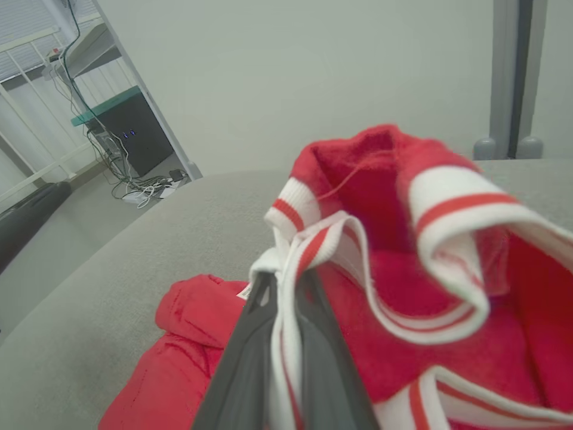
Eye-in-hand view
Prompt: Answer this for the image: the point at (x=193, y=297) closer to the camera than the point at (x=35, y=389)? Answer in JSON.
Response: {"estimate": true}

Prompt: Answer this for the image: the point at (x=149, y=337) closer to the camera than the point at (x=84, y=296)? Answer in JSON.
Response: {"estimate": true}

Prompt: Answer this for the image: the point at (x=305, y=45) closer to the camera than the point at (x=160, y=246)? Answer in JSON.
Response: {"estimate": false}

Prompt: What depth does the camera see the point at (x=153, y=107) at? (in centimeters) Answer in JSON.
Response: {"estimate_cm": 105.1}

Prompt: I'm wondering how far the point at (x=149, y=337) is from the point at (x=193, y=297). (in centimeters) Answer in JSON.
Response: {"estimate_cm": 8.2}

